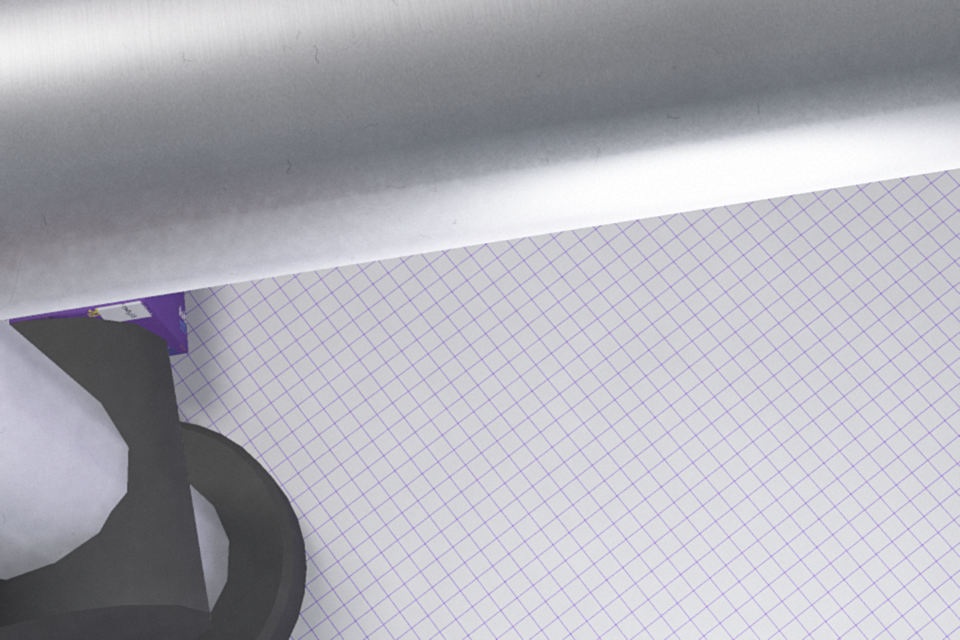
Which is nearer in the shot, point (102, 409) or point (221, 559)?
point (102, 409)

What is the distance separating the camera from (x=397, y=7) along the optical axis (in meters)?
0.380

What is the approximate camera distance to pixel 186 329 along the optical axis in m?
0.855

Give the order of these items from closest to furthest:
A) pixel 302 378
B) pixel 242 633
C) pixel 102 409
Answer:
pixel 102 409, pixel 242 633, pixel 302 378

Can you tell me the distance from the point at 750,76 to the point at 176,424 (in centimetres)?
36.0

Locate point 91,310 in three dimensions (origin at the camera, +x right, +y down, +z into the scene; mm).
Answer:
(-176, -4, 787)

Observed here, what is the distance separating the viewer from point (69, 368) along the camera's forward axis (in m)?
0.649

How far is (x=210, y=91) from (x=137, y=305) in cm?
42.5

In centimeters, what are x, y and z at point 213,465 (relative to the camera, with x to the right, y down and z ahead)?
(-12.2, 6.7, 79.4)

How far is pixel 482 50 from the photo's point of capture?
37.9 centimetres

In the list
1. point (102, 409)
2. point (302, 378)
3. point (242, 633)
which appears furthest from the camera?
point (302, 378)

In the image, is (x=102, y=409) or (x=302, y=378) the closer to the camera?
(x=102, y=409)

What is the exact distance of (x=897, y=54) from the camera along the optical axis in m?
0.386

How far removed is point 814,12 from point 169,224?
0.492 ft

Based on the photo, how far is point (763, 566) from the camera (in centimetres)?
78.3

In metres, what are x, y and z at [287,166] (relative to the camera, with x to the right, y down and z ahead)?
(-0.042, -0.034, 0.381)

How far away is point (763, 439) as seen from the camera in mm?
803

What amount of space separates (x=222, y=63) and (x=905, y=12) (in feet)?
0.494

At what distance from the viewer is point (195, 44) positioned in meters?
0.377

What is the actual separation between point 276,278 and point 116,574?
0.868ft

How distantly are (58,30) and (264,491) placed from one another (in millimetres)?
432

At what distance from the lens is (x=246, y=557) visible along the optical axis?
0.777 meters
